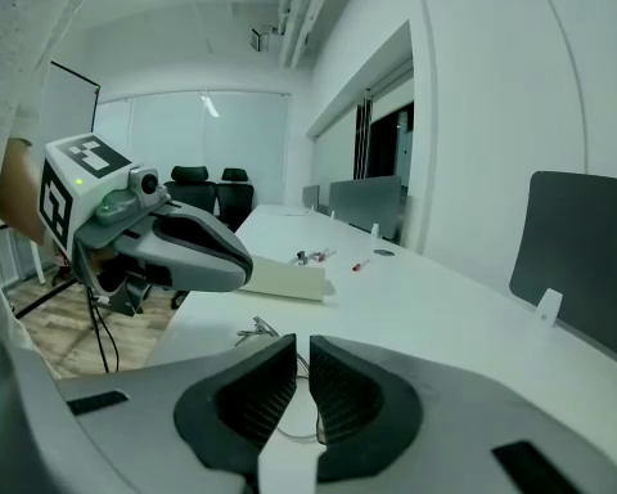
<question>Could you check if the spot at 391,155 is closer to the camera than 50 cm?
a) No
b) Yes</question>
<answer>a)</answer>
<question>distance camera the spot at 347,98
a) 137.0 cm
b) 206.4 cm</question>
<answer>a)</answer>
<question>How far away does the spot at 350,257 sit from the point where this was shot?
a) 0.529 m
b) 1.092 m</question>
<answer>a)</answer>
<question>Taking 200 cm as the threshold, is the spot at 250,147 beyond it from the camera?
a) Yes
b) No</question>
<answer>a)</answer>
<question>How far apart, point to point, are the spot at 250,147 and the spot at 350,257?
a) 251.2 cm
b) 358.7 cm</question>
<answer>a)</answer>
